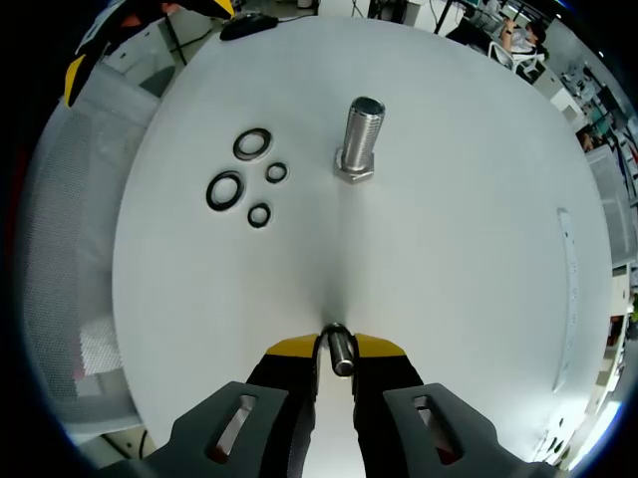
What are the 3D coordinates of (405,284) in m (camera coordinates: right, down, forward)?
(0.054, 0.029, 0.141)

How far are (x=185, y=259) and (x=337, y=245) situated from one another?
11.9 centimetres

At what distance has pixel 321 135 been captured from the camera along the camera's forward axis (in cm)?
16.3

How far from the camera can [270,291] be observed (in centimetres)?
13.7

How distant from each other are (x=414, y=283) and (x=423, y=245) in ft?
0.096

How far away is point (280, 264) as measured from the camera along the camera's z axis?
0.462 feet

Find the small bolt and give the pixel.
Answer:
(342,351)

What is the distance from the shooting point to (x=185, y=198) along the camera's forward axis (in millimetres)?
149

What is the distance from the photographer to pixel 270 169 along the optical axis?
155mm

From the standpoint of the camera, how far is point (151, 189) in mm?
150

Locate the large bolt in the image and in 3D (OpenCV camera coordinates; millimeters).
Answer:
(358,149), at (19, -59, 122)

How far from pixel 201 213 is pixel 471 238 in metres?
0.222

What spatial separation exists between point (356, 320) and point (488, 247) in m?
0.134

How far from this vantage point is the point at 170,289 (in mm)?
133

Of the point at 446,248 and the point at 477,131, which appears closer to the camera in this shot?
the point at 446,248

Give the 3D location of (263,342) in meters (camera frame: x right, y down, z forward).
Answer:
(-0.044, 0.068, 0.129)

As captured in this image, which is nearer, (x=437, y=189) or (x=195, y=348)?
(x=195, y=348)

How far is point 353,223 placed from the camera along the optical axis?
0.486 ft

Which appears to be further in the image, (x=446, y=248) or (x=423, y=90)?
(x=423, y=90)
